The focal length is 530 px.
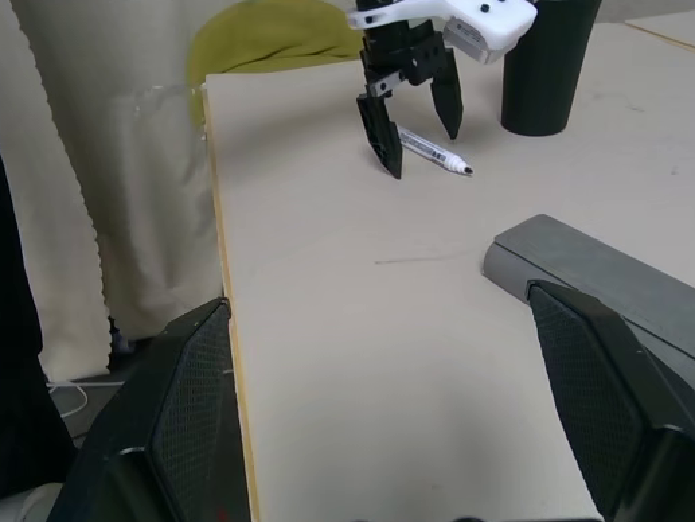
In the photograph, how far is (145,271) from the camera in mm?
1227

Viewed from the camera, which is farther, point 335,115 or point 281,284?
point 335,115

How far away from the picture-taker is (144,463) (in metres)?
0.079

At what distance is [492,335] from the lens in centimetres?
30.4

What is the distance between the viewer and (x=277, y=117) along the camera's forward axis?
587mm

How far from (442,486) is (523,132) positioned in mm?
374

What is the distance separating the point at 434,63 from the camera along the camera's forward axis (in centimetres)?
40.4

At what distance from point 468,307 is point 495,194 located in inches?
5.44

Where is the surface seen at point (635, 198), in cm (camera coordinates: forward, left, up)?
(40.7, -22.1, 4.8)

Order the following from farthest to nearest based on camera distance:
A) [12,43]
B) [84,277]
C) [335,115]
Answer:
1. [84,277]
2. [12,43]
3. [335,115]

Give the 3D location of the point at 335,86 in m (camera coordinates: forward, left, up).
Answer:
(0.648, 0.015, 0.211)

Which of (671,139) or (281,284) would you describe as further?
(671,139)

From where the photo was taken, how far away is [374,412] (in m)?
0.268

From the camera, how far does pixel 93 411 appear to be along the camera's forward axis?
1.203 meters

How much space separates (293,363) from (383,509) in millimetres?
101

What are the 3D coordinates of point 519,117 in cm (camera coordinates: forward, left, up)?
(50.0, -16.1, 13.4)

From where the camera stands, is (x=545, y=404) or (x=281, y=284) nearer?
(x=545, y=404)

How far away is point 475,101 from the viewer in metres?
0.582

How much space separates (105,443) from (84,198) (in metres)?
1.180

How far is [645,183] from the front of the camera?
0.424 metres

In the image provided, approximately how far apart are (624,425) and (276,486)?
0.622 feet

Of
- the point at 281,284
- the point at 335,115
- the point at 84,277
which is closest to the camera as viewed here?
the point at 281,284

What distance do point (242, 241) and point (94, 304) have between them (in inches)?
36.86
